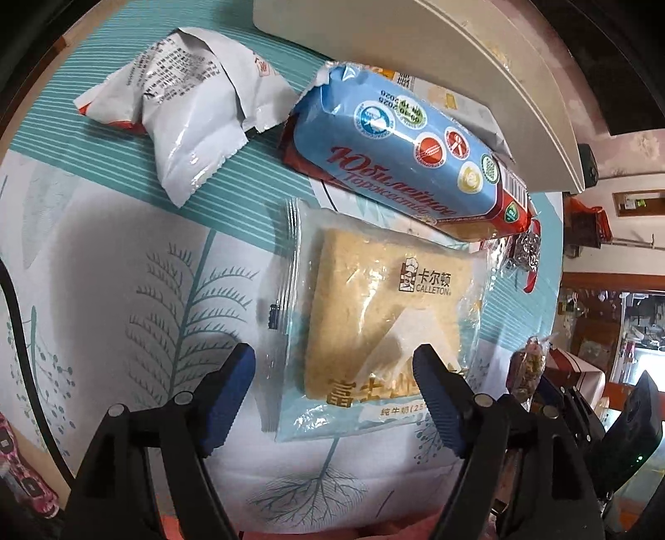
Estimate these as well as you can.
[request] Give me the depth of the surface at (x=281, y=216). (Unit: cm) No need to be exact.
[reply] Approx. 13 centimeters.
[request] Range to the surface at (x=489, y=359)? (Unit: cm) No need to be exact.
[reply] Approx. 20 centimeters.
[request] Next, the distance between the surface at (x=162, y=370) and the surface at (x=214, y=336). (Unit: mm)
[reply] Approx. 37 millimeters.
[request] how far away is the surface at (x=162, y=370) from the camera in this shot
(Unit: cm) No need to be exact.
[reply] Approx. 11 centimeters.
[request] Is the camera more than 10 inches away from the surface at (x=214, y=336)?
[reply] No.
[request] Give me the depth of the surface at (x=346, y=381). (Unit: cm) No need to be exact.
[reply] Approx. 13 centimeters.
